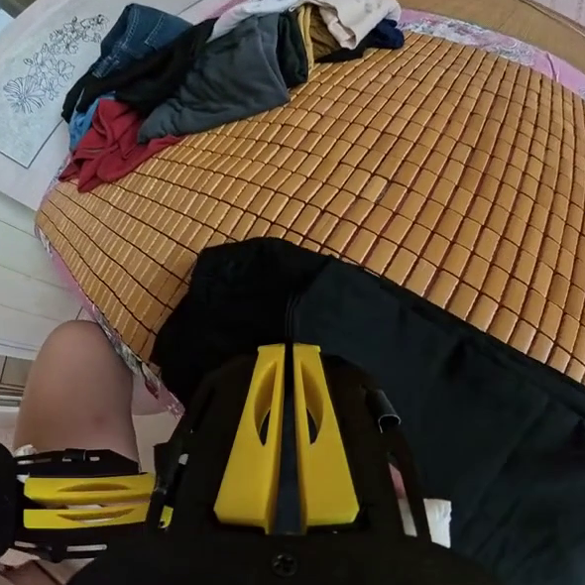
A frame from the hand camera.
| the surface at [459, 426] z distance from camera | 23.2 cm |
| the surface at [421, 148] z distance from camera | 40.5 cm |
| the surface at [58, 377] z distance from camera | 38.8 cm |
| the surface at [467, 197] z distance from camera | 35.9 cm |
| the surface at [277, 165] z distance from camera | 46.7 cm |
